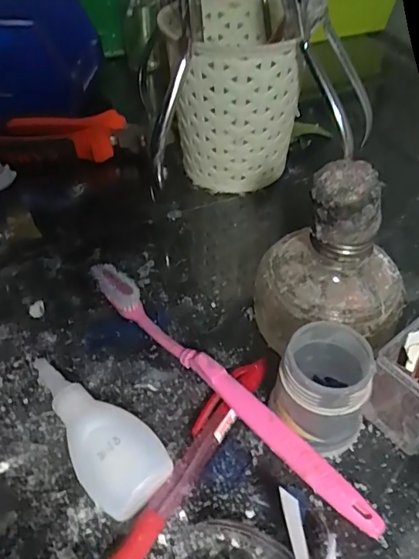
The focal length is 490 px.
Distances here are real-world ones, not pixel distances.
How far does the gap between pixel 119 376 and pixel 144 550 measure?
8.8 cm

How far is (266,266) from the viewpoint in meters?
0.261

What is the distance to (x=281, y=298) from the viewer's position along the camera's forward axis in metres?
0.245

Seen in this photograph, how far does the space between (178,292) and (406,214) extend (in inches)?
6.96

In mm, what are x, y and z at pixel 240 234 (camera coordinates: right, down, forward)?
(25, -36, 395)

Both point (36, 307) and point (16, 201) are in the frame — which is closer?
point (36, 307)

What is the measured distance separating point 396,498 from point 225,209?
22.6 cm

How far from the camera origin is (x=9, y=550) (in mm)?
206

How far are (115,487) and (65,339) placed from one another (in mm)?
98

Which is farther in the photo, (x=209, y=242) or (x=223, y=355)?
(x=209, y=242)

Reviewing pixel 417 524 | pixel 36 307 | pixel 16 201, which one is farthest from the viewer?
pixel 16 201

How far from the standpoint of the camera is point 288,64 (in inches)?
12.05

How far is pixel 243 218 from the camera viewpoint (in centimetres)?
38.5

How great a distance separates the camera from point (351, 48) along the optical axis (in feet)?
1.778

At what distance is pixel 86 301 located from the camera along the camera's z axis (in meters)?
0.295

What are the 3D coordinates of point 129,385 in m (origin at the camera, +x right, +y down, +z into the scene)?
(-0.042, 0.055, 0.258)

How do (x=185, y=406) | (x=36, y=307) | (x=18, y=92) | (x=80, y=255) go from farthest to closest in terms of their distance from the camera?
(x=18, y=92)
(x=80, y=255)
(x=36, y=307)
(x=185, y=406)

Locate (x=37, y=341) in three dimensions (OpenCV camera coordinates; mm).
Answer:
(-96, 35, 278)

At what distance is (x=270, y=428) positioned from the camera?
8.82 inches

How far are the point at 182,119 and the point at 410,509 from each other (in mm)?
272

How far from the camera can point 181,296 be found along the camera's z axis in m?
0.299

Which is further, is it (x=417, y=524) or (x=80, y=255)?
(x=80, y=255)

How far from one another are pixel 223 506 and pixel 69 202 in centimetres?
25.1
